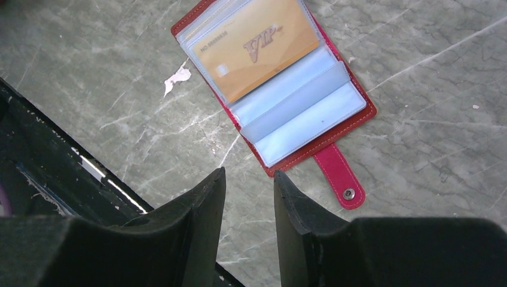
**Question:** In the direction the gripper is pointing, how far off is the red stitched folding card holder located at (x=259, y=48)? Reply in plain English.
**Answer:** The along-axis distance from the fingertips to the red stitched folding card holder located at (x=259, y=48) works out to 104 mm.

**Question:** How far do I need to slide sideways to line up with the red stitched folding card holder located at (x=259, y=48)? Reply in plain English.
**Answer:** The sideways correction needed to align the end effector with the red stitched folding card holder located at (x=259, y=48) is 7 mm right.

